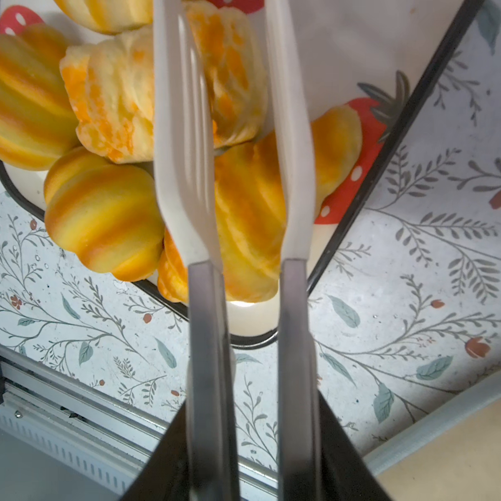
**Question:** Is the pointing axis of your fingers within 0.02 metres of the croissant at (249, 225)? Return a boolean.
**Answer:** false

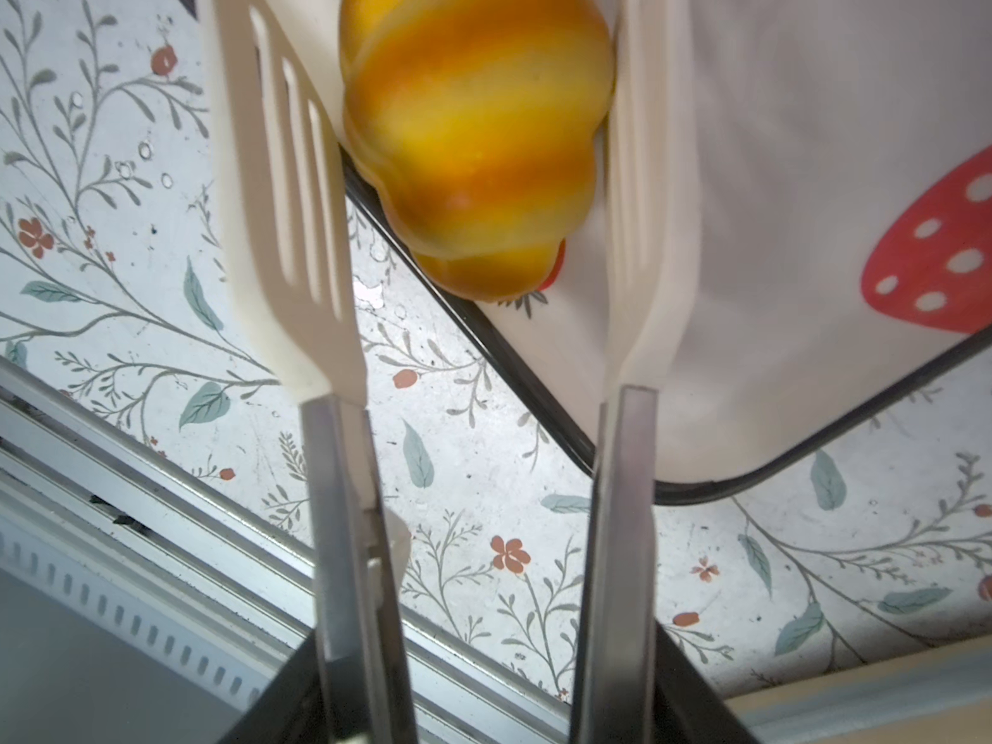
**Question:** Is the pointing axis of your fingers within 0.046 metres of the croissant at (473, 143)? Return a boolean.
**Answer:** false

